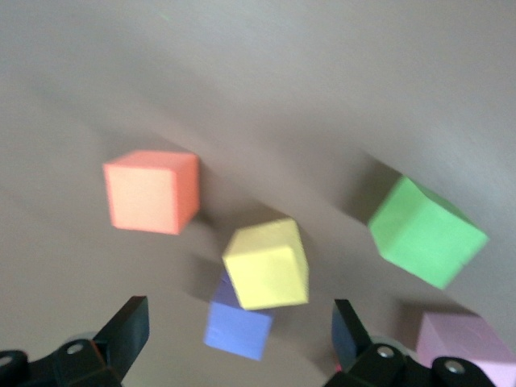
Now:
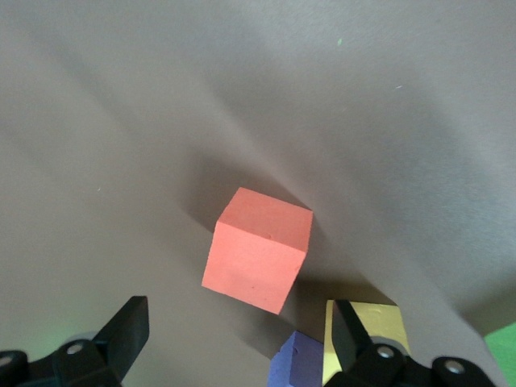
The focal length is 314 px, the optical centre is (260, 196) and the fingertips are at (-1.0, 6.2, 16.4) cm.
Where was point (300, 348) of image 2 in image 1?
[226, 278]
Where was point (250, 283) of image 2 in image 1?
[145, 211]
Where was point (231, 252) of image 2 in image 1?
[124, 189]
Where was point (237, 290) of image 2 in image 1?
[139, 221]
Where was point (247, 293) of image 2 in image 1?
[147, 222]
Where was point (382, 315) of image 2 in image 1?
[281, 230]
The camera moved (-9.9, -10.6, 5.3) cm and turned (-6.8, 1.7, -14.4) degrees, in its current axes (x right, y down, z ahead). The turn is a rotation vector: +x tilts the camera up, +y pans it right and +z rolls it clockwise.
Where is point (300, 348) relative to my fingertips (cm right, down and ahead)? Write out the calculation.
Same point in image 1: (226, 278)
Lens distortion: small
With the camera's turn undone = (226, 278) rotated by (6.8, -1.7, 14.4) degrees = (203, 228)
Parallax in y = 228 - 348 = -120 px
Pixels from centre = 228 - 196 = 32 px
Depth = (focal length * move down - pixels from centre * move ahead) / parallax = (314 * (-10.6) - 32 * 5.3) / (-120) = (-3328.4 - 169.6) / (-120) = -3498 / (-120) = 29.1 cm
Right of the camera: about 3.7 cm
Down from the camera: about 14.3 cm
Offset = (right, down, depth) - fingertips = (3.7, 14.3, 29.1) - (-1.0, 6.2, 16.4) = (4.7, 8.1, 12.7) cm
Is that point where the fingertips would close? no
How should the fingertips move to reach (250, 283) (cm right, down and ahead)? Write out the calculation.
Same point in image 1: (145, 211)
Lens distortion: small
With the camera's turn undone = (145, 211) rotated by (6.8, -1.7, 14.4) degrees = (138, 143)
Parallax in y = 143 - 283 = -140 px
Pixels from centre = 143 - 196 = -53 px
Depth = (focal length * move down - pixels from centre * move ahead) / parallax = (314 * (-10.6) - (-53) * 5.3) / (-140) = (-3328.4 - (-280.9)) / (-140) = -3047.5 / (-140) = 21.8 cm
Right of the camera = (x - centre x) * depth / focal length = (250 - 260) * 21.8 / 314 = -0.7 cm
Down from the camera = (y - centre y) * depth / focal length = (283 - 196) * 21.8 / 314 = 6.0 cm
Offset = (right, down, depth) - fingertips = (-0.7, 6.0, 21.8) - (-1.0, 6.2, 16.4) = (0.3, -0.2, 5.4) cm
Is that point where the fingertips would close? no
